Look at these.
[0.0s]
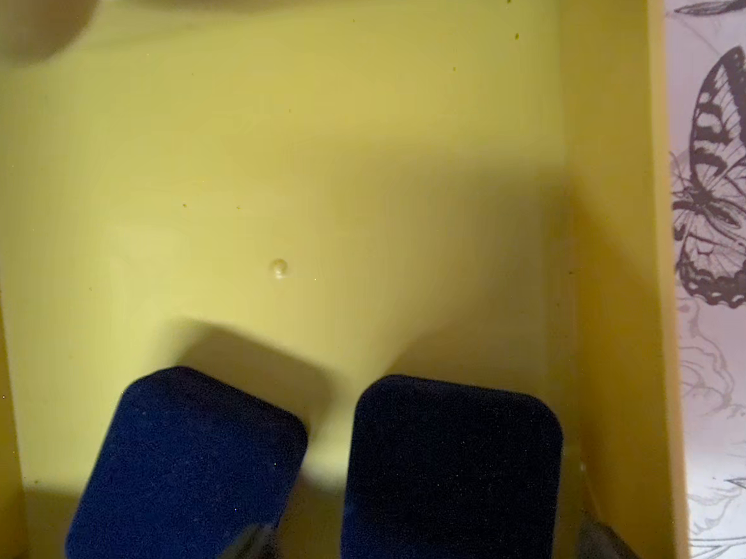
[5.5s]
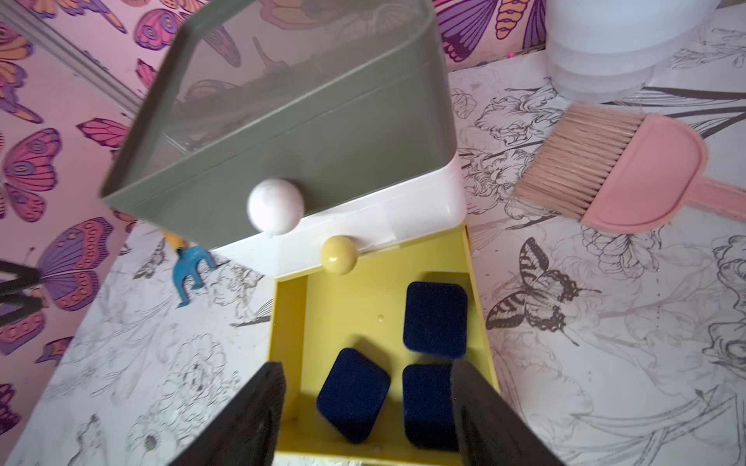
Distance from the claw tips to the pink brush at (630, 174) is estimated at 28.9 centimeters.
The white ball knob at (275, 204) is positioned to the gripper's left.
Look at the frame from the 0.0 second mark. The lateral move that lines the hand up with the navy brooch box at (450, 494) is 0.6 centimeters to the right.
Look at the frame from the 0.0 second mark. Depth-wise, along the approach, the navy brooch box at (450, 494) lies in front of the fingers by 2.5 centimeters.
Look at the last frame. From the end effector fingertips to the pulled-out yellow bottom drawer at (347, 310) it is 20.6 centimeters.
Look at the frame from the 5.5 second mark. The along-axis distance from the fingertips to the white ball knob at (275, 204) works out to 6.2 centimeters.
